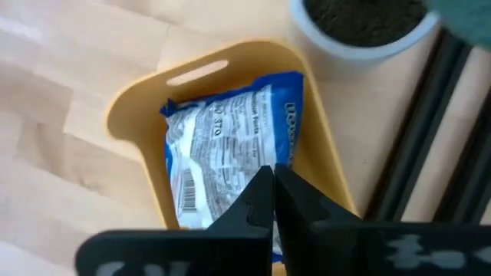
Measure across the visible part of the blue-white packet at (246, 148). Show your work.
Actual size ≈ 9.2 cm
Opposite edges: (167, 169), (297, 135)
Size in pixels = √((297 - 167)² + (169 - 135)²) = 134 px
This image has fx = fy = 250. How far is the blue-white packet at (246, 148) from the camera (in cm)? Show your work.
Distance = focal length · actual size / size in pixels = 250 · 9.2 / 134 = 17.2 cm
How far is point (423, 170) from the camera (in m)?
0.214
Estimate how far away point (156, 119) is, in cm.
19.5
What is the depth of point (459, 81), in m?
0.206
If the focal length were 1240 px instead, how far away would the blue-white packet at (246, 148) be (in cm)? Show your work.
Distance = focal length · actual size / size in pixels = 1240 · 9.2 / 134 = 85.1 cm
